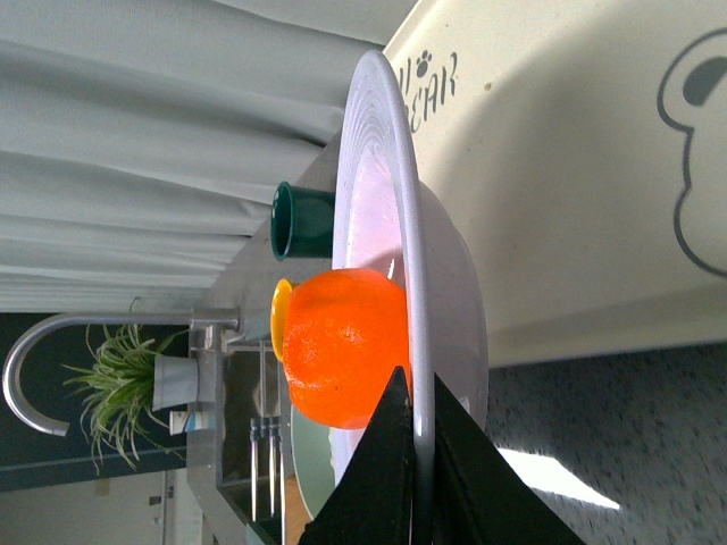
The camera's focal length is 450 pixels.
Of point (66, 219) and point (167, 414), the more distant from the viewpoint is point (167, 414).
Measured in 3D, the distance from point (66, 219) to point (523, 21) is 67.1cm.
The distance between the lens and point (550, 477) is 21.8cm.
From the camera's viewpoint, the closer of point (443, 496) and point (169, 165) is point (443, 496).
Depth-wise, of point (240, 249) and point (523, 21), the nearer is point (523, 21).
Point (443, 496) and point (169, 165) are 54.9cm apart.
